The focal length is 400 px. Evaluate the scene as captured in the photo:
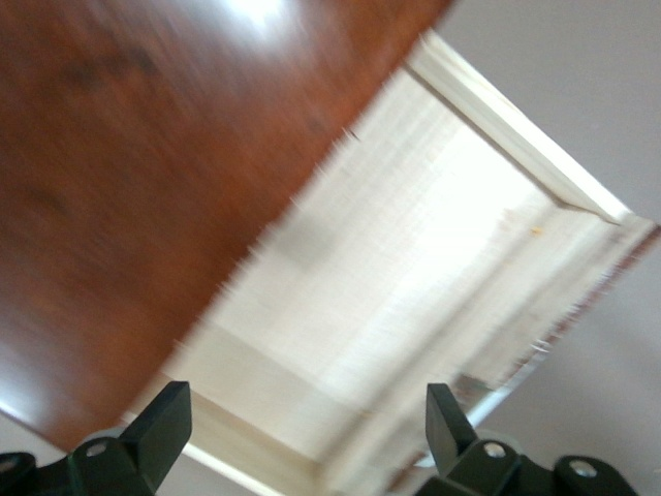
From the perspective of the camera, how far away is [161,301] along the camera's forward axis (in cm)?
22.2

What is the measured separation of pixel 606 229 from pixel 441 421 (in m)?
0.202

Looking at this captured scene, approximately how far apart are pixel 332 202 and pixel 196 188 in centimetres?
12.1

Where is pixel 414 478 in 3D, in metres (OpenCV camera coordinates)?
(0.060, 0.169, 0.297)

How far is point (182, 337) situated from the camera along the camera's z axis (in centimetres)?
22.7

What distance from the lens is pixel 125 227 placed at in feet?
0.699

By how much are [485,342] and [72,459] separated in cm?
26.3

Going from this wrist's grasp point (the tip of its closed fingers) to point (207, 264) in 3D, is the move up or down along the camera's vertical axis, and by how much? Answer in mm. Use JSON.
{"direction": "up", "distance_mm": 56}

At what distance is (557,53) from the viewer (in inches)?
12.16

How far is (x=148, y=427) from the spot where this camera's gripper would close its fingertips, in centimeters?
6.6

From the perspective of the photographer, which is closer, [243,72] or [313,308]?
[243,72]

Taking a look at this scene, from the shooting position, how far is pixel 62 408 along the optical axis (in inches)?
9.54

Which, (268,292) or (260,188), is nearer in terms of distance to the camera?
(260,188)

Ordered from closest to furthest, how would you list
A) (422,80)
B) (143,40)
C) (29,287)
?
(143,40), (29,287), (422,80)

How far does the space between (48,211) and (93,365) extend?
0.092 meters

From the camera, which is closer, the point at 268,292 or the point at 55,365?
the point at 55,365

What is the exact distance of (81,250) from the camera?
0.218 m

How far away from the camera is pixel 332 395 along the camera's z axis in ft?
1.137

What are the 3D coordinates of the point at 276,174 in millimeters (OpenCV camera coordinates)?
(-29, -39, 202)

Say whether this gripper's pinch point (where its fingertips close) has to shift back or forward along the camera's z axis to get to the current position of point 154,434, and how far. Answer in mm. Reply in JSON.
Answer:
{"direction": "back", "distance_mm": 44}

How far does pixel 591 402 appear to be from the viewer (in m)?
0.422

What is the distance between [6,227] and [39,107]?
0.226ft

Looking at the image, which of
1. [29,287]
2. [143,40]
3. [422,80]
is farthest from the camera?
[422,80]

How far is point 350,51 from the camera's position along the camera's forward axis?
0.610 feet

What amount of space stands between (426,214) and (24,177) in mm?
252

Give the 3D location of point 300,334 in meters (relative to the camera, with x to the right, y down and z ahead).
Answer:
(-0.028, 0.068, 0.332)

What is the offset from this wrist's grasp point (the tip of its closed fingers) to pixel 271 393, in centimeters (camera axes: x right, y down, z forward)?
(-4.4, 6.0, 18.3)
